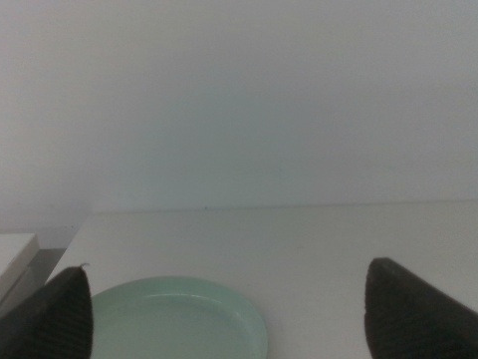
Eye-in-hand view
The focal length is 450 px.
the green bowl near <179, 319> lateral side: left
the green bowl near <179, 319> depth estimate: 423 mm
